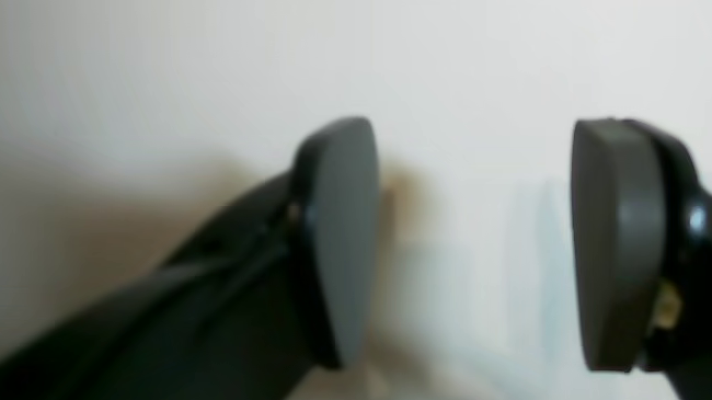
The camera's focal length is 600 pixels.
[request] Which one is more in the foreground, the point at x=399, y=387 or the point at x=470, y=23?
[reply] the point at x=470, y=23
[request] What's the spatial distance between the point at x=399, y=387 and the point at x=470, y=23 (meters)?
[reply] 0.141 meters
[request] Which object, the point at x=691, y=369 or the point at x=161, y=225, has more distance to the camera?
[reply] the point at x=161, y=225
[request] What's the camera's distance to the point at x=574, y=329 (meters)?
[reply] 0.195 meters
[request] which is deeper the point at x=84, y=285 or the point at x=518, y=343
[reply] the point at x=84, y=285
